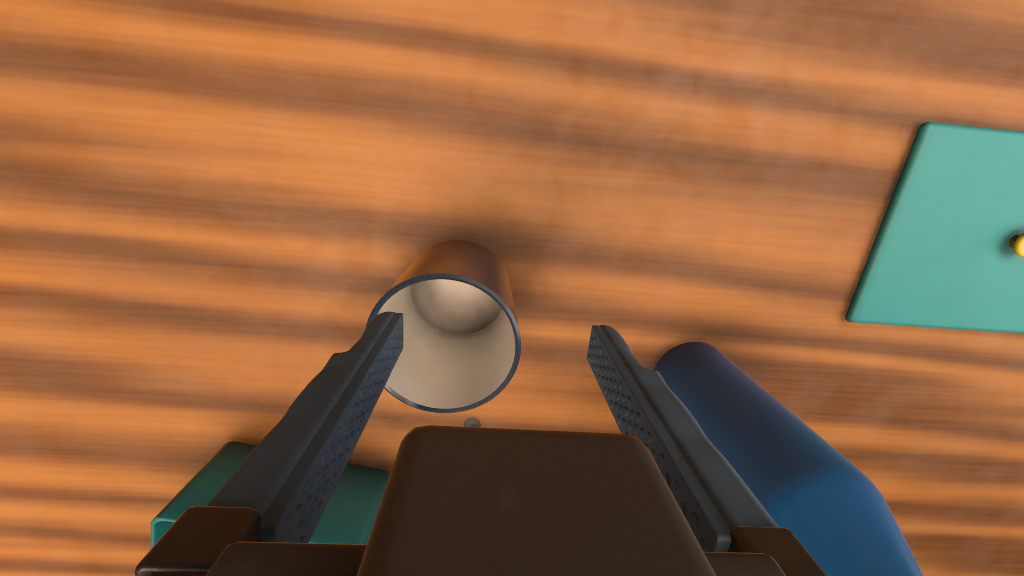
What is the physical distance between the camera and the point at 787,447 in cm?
19.5

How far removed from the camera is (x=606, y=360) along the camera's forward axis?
14.3 cm

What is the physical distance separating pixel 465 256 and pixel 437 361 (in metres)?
0.07

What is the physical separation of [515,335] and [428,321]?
0.11 m

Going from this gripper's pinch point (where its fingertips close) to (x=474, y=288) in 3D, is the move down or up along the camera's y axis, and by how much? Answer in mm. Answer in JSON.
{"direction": "up", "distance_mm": 21}

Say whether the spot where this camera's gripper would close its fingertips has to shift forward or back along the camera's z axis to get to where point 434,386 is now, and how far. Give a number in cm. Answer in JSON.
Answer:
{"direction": "forward", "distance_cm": 5.8}

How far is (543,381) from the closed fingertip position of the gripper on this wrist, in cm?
16.1

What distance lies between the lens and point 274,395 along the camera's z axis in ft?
1.01

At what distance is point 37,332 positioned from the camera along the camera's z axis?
0.28 metres

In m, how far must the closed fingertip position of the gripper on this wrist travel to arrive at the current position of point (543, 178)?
0.14

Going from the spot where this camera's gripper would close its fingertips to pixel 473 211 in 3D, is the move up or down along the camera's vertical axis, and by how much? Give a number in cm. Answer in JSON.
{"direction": "up", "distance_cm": 7.5}

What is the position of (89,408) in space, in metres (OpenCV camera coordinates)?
(-0.338, 0.096, 0.305)

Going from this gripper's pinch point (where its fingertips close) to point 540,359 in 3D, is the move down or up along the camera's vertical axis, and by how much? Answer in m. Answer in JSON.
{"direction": "down", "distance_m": 0.037}

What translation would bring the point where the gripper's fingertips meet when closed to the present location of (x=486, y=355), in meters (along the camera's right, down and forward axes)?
(-0.010, 0.023, 0.082)

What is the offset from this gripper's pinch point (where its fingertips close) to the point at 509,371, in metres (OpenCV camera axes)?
(0.005, 0.023, 0.035)

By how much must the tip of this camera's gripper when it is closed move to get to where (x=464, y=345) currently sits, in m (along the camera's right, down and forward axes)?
(-0.028, 0.020, 0.108)

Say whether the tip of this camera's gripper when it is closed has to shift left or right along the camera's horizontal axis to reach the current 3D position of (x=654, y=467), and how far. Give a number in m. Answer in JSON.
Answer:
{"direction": "right", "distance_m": 0.023}

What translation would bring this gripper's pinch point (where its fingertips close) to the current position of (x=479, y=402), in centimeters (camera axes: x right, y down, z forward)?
(-1.1, 4.1, 4.0)

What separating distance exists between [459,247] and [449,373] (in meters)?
0.08

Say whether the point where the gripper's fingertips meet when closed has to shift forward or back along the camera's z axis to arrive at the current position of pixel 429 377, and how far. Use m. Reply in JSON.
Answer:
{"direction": "forward", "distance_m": 0.064}
